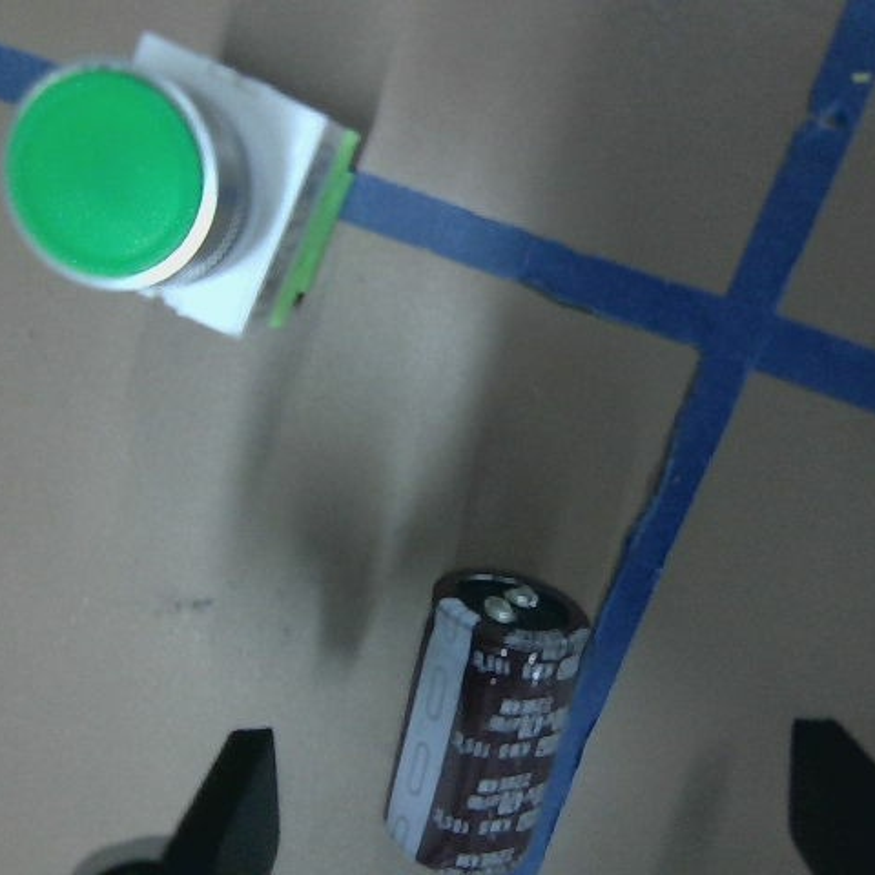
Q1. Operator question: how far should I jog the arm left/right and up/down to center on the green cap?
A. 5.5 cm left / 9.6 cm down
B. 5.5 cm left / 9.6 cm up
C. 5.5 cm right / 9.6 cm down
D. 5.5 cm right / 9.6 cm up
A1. B

